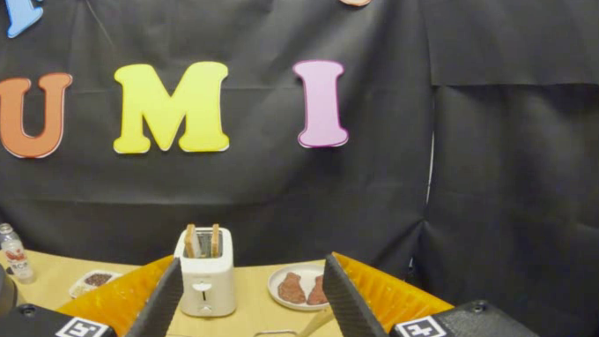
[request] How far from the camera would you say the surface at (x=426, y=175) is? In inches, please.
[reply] Roughly 41.9 inches from the viewpoint.
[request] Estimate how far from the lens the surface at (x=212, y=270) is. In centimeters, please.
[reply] Roughly 50.8 centimeters.
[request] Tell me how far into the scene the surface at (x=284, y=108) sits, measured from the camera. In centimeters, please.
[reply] The depth is 87.1 centimeters.
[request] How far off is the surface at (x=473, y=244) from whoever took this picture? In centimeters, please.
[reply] It's 85.1 centimeters away.
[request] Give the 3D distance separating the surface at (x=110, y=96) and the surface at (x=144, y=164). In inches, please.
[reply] Roughly 10.4 inches.
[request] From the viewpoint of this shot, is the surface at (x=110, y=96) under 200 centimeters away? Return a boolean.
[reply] true
